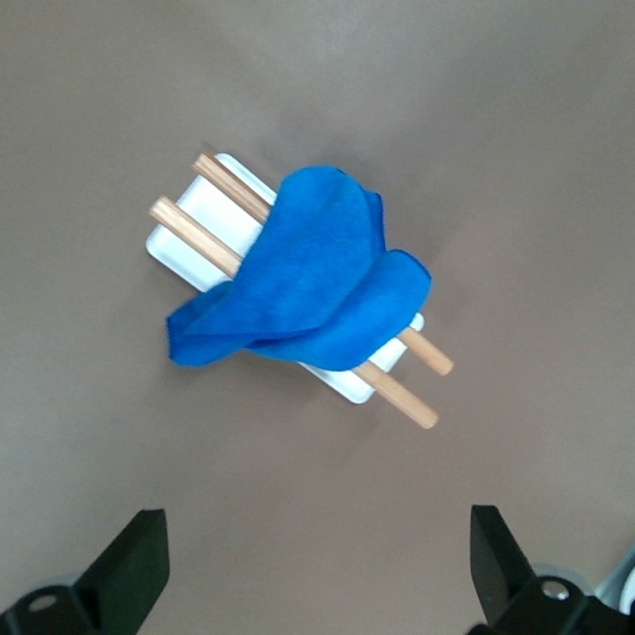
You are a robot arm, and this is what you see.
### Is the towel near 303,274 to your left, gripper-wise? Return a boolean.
True

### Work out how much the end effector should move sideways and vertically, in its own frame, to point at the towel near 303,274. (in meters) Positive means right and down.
(-0.021, -0.079)

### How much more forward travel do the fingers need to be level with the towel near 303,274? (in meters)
0.162

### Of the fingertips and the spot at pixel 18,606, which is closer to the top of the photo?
The fingertips

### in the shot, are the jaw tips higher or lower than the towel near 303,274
Lower

